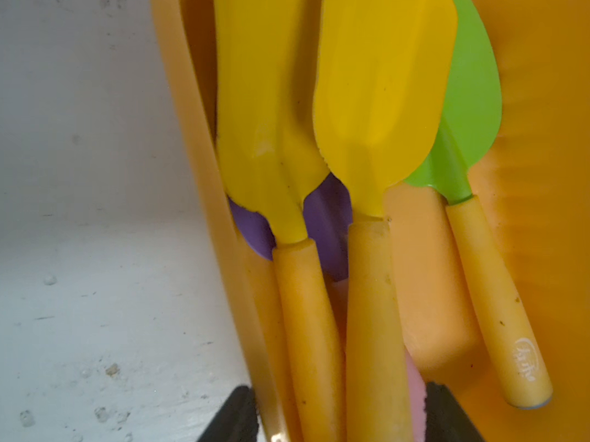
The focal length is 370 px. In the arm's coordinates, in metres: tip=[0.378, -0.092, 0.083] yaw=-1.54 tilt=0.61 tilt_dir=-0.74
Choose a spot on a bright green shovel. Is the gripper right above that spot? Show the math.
Bright green shovel: pixel (472, 112)
Going straight down, the gripper lands at: (303, 346)
Offset right in the picture ~ 0.097 m
Offset up in the picture ~ 0.084 m
Picture right, in the arm's axes = (cos(yaw), sin(yaw)) = (cos(-1.54), sin(-1.54)) = (0.031, -1.000)
Picture up, in the arm's axes = (-sin(yaw), cos(yaw)) = (1.000, 0.031)
Move = offset right * picture right + offset up * picture up = 0.097 * (0.031, -1.000) + 0.084 * (1.000, 0.031) = (0.087, -0.094) m
New position = tip + move = (0.378, -0.092) + (0.087, -0.094) = (0.465, -0.186) m
Distance to move = sqrt(0.087**2 + (-0.094)**2) = 0.128 m
Lined up (within 0.02 m)? 0.128 >= 0.02, so no
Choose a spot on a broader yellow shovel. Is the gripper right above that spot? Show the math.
Broader yellow shovel: pixel (387, 27)
Going straight down, the gripper lands at: (303, 346)
Offset right in the picture ~ 0.034 m
Offset up in the picture ~ 0.107 m
Picture right, in the arm's axes = (cos(yaw), sin(yaw)) = (cos(-1.54), sin(-1.54)) = (0.031, -1.000)
Picture up, in the arm's axes = (-sin(yaw), cos(yaw)) = (1.000, 0.031)
Move = offset right * picture right + offset up * picture up = 0.034 * (0.031, -1.000) + 0.107 * (1.000, 0.031) = (0.108, -0.031) m
New position = tip + move = (0.378, -0.092) + (0.108, -0.031) = (0.486, -0.123) m
Distance to move = sqrt(0.108**2 + (-0.031)**2) = 0.112 m
Lined up (within 0.02 m)? 0.112 >= 0.02, so no
